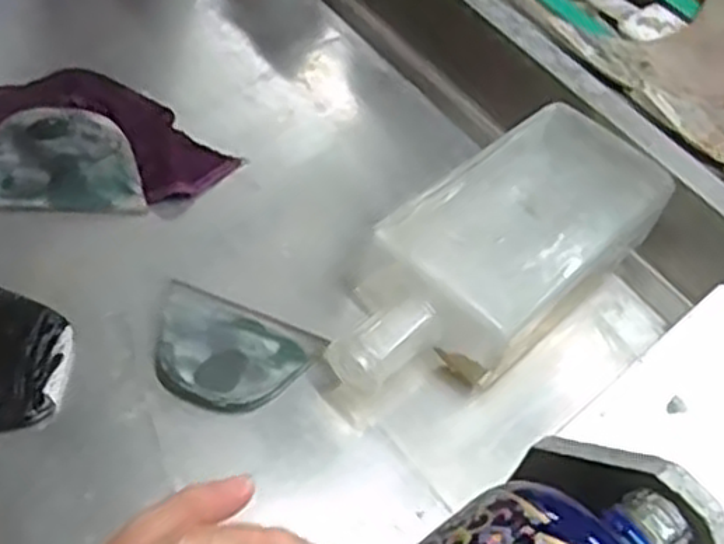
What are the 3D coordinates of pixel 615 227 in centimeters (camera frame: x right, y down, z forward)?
(13.6, -2.4, 49.7)

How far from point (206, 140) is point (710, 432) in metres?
0.313

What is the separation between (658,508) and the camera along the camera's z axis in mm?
297

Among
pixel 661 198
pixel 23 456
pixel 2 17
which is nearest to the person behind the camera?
pixel 23 456

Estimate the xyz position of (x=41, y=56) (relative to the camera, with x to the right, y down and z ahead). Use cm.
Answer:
(-20.6, -13.8, 59.1)

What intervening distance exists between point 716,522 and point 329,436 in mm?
201

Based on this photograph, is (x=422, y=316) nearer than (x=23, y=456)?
No

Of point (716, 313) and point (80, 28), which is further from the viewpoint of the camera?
point (80, 28)

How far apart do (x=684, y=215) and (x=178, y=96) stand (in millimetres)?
314

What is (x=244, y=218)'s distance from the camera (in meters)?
0.519

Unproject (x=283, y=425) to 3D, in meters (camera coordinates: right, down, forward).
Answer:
(-0.037, 0.073, 0.437)

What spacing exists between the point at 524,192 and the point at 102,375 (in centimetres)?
23.5

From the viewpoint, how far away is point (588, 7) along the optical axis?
27.01 inches

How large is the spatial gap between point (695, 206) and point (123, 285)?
0.336 m

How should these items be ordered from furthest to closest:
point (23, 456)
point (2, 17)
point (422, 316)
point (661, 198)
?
point (2, 17)
point (661, 198)
point (422, 316)
point (23, 456)

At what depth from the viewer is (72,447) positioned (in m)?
0.408

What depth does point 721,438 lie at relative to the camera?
1.363 ft

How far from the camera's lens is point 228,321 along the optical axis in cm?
45.8

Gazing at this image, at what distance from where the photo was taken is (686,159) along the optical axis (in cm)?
56.0

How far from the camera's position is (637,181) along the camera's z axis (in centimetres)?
52.5

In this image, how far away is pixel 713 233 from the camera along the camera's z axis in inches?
21.62

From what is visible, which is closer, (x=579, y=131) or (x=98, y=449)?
(x=98, y=449)

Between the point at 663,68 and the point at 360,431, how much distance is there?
0.335 metres
